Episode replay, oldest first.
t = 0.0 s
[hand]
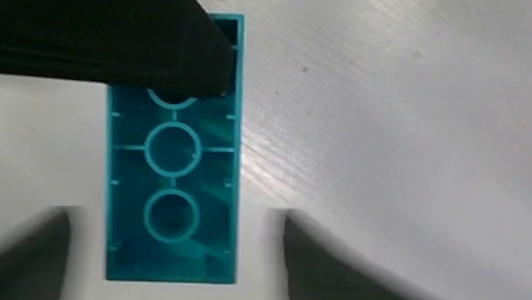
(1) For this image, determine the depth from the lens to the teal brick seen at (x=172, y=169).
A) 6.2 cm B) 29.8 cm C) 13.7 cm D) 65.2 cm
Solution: C) 13.7 cm
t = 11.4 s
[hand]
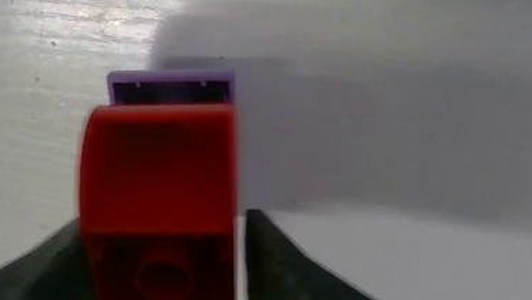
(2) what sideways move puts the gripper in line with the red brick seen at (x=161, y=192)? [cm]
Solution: left by 0.2 cm
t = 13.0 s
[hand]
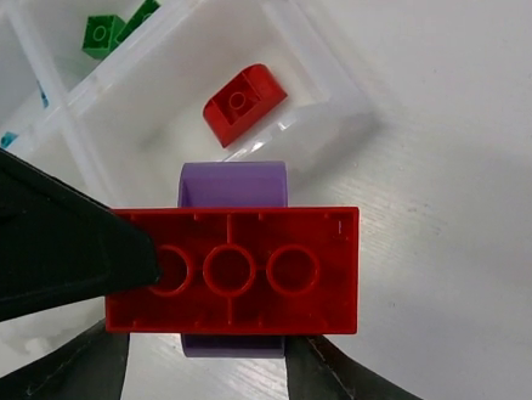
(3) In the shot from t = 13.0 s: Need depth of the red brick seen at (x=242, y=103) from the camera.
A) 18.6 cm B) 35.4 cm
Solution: B) 35.4 cm
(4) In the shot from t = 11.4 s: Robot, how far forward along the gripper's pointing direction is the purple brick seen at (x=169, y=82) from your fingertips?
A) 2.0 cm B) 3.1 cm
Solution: B) 3.1 cm
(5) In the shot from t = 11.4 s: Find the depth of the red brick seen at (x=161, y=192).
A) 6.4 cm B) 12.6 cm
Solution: B) 12.6 cm
